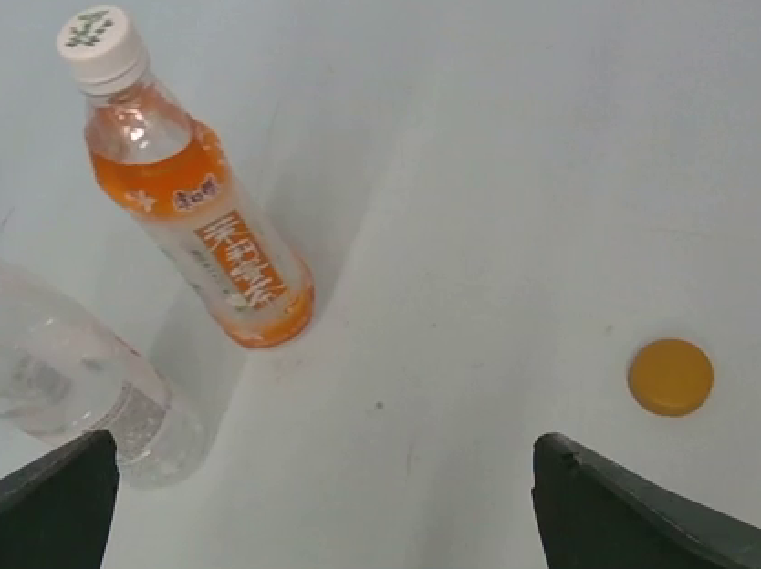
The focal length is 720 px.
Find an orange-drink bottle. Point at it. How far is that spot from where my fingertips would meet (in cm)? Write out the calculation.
Where the fingertips would meet: pixel (321, 447), depth ≈ 14.9 cm
Orange-drink bottle: pixel (192, 228), depth ≈ 31.8 cm
Forward = object depth - fingertip depth = 31.8 - 14.9 = 16.9 cm
Right of the fingertips ≈ -5.9 cm
Down from the fingertips ≈ -7.8 cm
Straight-line distance = √(forward² + right² + down²) = √(16.9² + (-5.9)² + (-7.8)²) = 19.5 cm
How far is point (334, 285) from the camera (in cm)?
45.0
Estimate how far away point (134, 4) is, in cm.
60.7
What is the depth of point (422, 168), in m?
0.47
